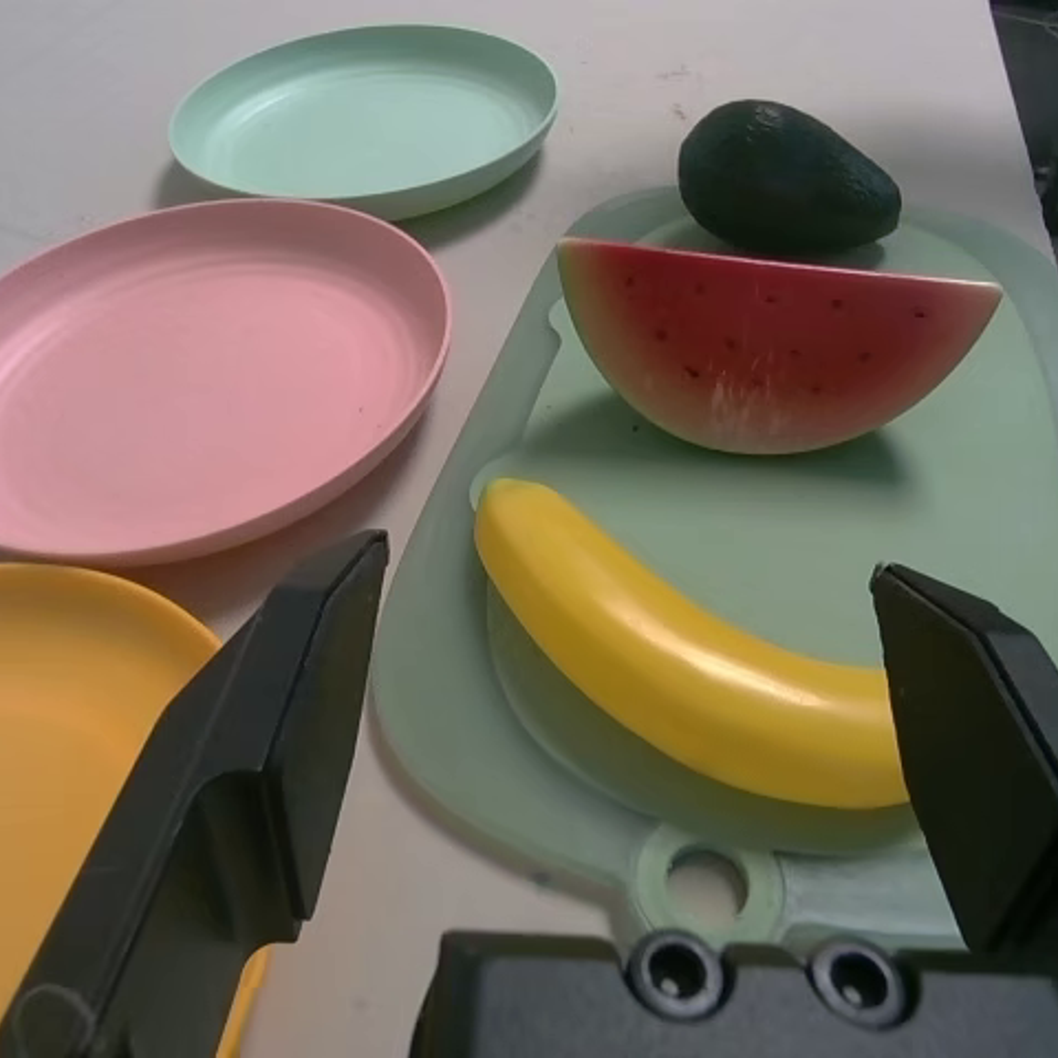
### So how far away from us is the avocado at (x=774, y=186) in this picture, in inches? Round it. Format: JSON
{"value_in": 14}

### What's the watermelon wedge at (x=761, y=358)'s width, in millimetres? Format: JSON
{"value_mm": 61}

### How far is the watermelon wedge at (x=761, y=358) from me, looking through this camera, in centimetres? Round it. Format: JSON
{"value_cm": 28}

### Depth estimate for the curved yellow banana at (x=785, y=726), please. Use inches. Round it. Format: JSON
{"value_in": 8}

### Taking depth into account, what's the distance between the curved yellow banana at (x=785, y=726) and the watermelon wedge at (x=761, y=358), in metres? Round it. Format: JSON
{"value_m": 0.12}

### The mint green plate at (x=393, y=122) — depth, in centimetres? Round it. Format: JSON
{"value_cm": 47}

